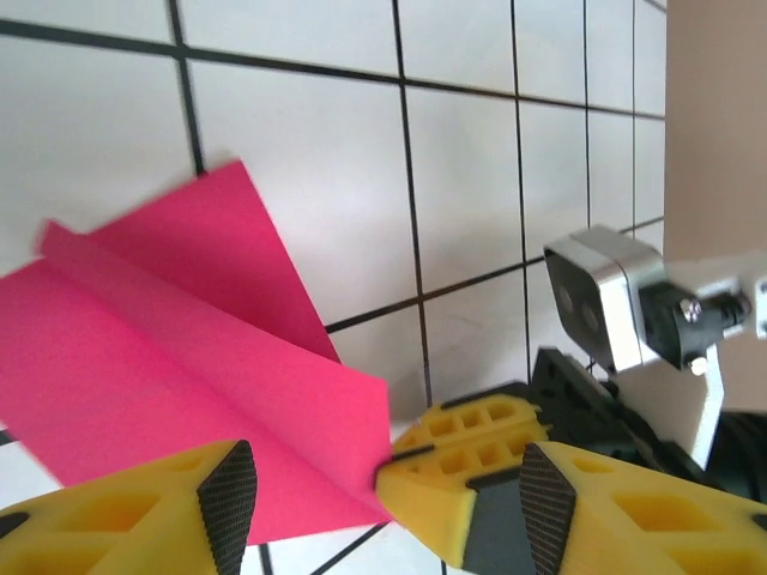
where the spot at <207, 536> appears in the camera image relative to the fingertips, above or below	below
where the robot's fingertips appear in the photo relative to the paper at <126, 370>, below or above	below
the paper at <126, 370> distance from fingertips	90 millimeters
